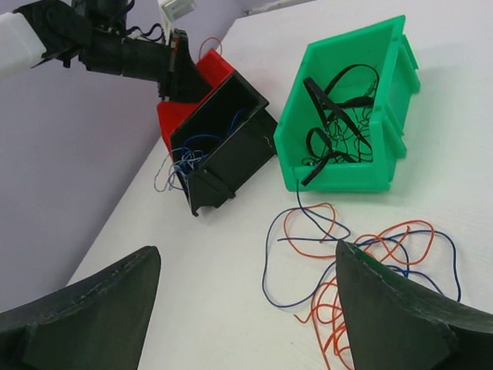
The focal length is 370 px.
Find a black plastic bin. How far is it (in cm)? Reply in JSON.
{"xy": [235, 149], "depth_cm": 47.0}
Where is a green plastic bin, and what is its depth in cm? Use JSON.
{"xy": [380, 45], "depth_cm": 40.0}
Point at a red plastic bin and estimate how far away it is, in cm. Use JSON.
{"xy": [215, 69], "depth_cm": 59.8}
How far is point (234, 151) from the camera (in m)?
0.472
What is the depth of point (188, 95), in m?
0.571
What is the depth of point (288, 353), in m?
0.353
